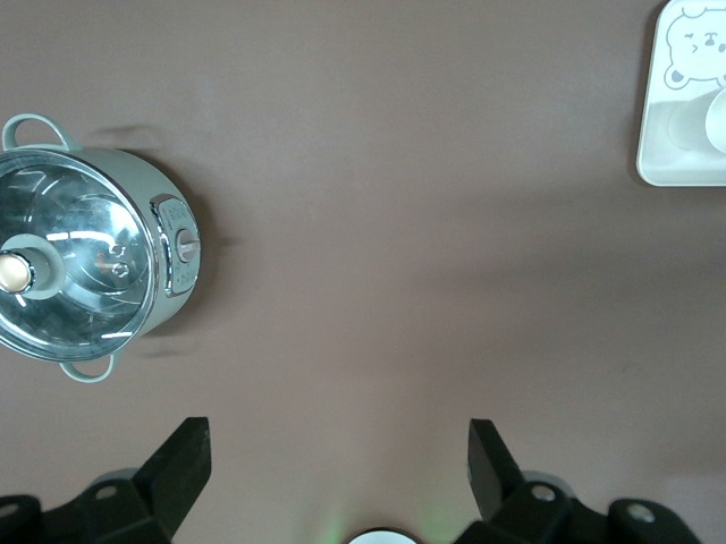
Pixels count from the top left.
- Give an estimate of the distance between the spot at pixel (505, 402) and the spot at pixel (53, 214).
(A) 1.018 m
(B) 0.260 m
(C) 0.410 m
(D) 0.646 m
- D
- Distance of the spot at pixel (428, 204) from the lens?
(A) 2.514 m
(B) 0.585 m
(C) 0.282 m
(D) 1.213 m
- B
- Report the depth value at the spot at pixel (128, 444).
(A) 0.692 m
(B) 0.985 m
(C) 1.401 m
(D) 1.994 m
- A
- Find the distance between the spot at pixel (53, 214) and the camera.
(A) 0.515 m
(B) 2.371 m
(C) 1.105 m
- A
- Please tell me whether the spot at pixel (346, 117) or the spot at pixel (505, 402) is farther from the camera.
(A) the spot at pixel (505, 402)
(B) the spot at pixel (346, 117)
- A
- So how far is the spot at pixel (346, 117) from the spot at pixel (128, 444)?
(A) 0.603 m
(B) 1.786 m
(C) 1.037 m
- A
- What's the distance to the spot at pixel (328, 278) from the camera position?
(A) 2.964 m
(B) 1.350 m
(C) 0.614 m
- C
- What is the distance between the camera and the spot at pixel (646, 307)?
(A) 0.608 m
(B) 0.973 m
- A
